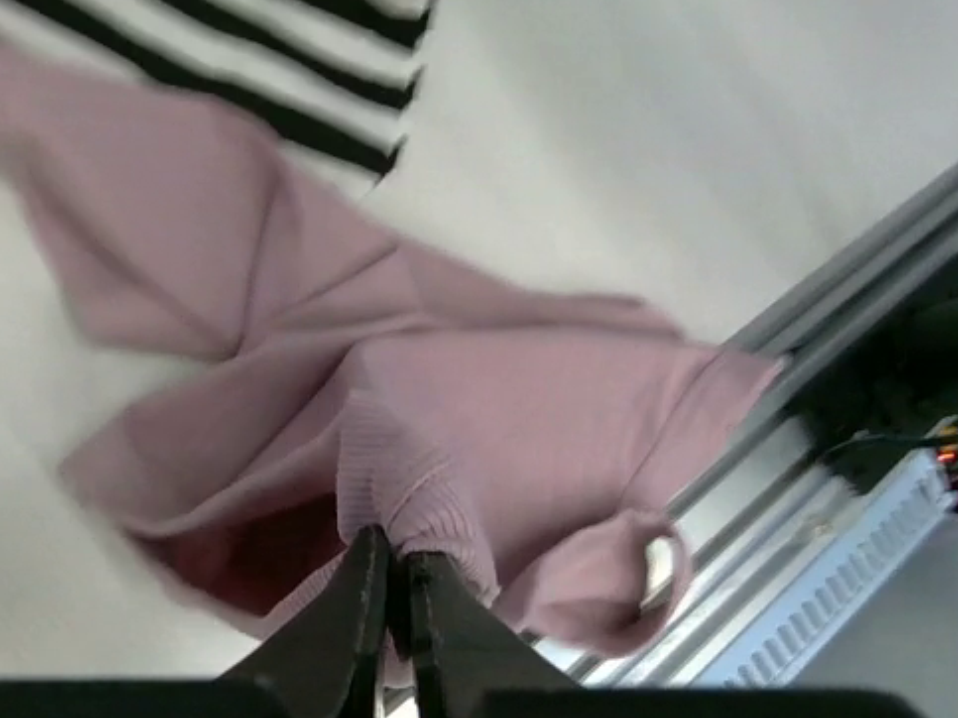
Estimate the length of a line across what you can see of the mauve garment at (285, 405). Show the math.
True span: about 16.9 cm
Edges: (199, 590), (371, 224)
Span in pixels = sqrt((371 - 199)^2 + (590 - 224)^2) = 404 px
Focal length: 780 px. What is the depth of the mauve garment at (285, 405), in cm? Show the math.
Distance from the camera = focal length * true span / span in pixels = 780 * 16.9 / 404 = 32.6 cm
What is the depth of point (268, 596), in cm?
29.7
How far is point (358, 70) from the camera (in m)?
0.37
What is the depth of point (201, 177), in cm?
32.0
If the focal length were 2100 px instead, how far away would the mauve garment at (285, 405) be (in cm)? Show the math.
Distance from the camera = focal length * true span / span in pixels = 2100 * 16.9 / 404 = 87.8 cm
